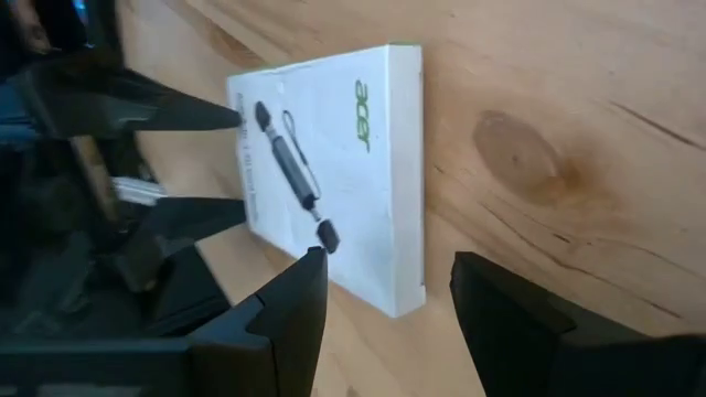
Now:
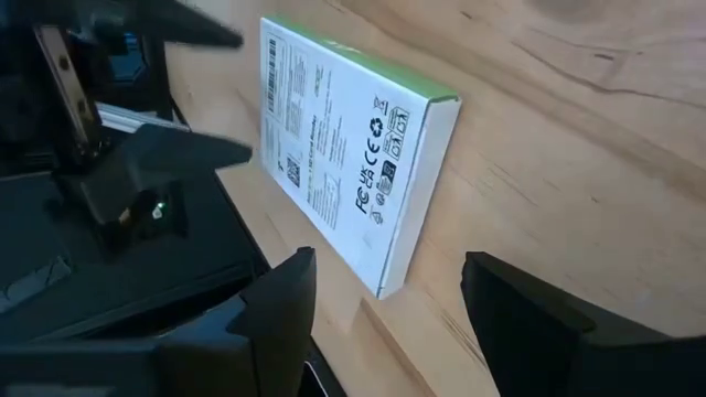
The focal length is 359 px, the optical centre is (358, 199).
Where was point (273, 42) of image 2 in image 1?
moved
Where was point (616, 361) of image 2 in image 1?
on the gripper
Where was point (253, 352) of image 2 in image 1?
on the gripper
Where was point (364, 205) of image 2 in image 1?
moved
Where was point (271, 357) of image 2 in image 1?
on the gripper
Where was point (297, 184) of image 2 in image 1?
hidden
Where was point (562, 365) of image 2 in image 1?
on the gripper
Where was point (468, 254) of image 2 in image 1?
on the gripper
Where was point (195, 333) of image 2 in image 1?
on the gripper
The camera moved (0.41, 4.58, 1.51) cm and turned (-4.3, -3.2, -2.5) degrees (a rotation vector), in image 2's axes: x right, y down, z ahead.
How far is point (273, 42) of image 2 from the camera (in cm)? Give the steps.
Same point in image 1: it moved, so can't triangulate
Depth by eye ≈ 14.4 cm
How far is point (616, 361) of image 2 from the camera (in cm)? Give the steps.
Same point in image 1: it moves with the camera, so can't triangulate
Depth by eye ≈ 5.0 cm
